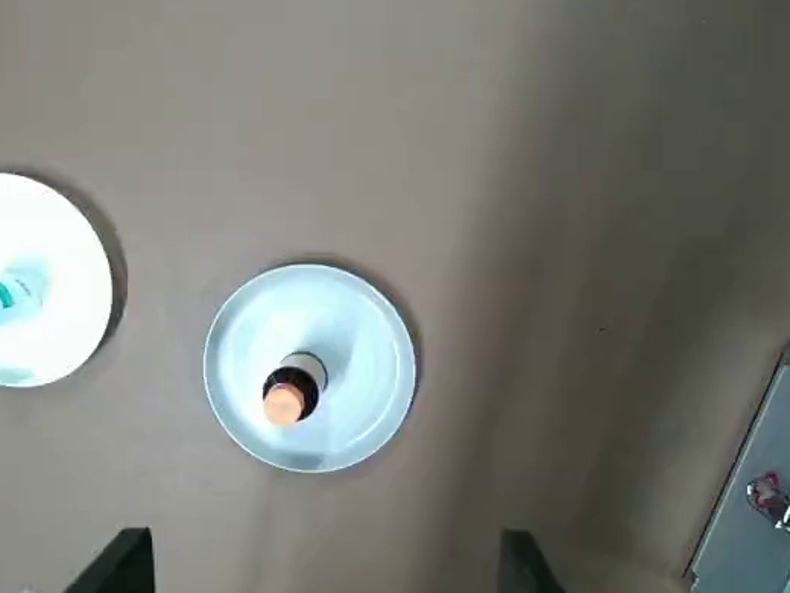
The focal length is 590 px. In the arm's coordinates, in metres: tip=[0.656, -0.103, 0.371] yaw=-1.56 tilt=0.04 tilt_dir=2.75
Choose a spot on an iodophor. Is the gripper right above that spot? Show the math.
Iodophor: at (297, 388)
Spot straight below the gripper: (365, 338)
Error right in the image ~ -0.049 m
Error up in the image ~ -0.024 m
Image right, in the arm's axes = (cos(yaw), sin(yaw)) = (cos(-1.56), sin(-1.56)) = (0.011, -1.000)
Image up, in the arm's axes = (-sin(yaw), cos(yaw)) = (1.000, 0.011)
Move = error right * image right + error up * image up = -0.049 * (0.011, -1.000) + (-0.024) * (1.000, 0.011) = (-0.025, 0.049) m
New position = tip + move = (0.656, -0.103) + (-0.025, 0.049) = (0.631, -0.054) m
Distance to move = sqrt((-0.025)**2 + 0.049**2) = 0.055 m
Lined up (within 0.02 m)? 0.055 >= 0.02, so no
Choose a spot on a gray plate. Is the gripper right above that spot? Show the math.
Gray plate: at (362, 312)
Spot straight below the gripper: (365, 338)
Error right in the image ~ -0.003 m
Error up in the image ~ 0.023 m
Image right, in the arm's axes = (cos(yaw), sin(yaw)) = (cos(-1.56), sin(-1.56)) = (0.011, -1.000)
Image up, in the arm's axes = (-sin(yaw), cos(yaw)) = (1.000, 0.011)
Move = error right * image right + error up * image up = -0.003 * (0.011, -1.000) + 0.023 * (1.000, 0.011) = (0.023, 0.003) m
New position = tip + move = (0.656, -0.103) + (0.023, 0.003) = (0.679, -0.100) m
Distance to move = sqrt(0.023**2 + 0.003**2) = 0.023 m
Lined up (within 0.02 m)? 0.023 >= 0.02, so no
